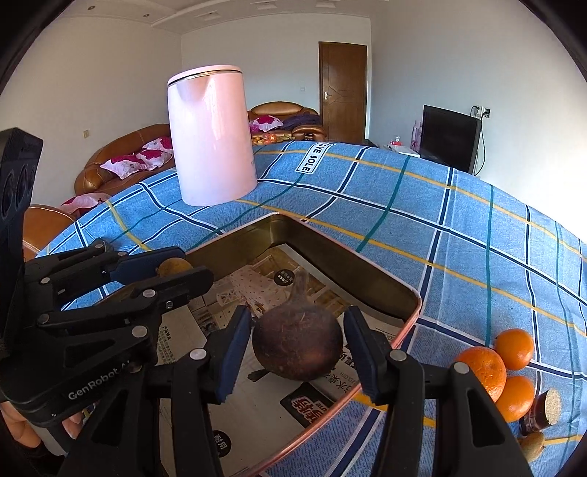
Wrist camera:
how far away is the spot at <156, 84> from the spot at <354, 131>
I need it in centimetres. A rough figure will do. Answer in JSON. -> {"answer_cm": 369}
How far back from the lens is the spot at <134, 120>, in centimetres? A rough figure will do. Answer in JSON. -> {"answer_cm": 218}
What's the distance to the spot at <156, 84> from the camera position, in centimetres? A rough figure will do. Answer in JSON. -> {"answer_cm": 234}
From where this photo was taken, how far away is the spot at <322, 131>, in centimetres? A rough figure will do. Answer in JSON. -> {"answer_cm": 290}
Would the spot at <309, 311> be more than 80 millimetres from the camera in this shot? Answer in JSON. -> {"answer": true}
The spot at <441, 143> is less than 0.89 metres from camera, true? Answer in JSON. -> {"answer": false}
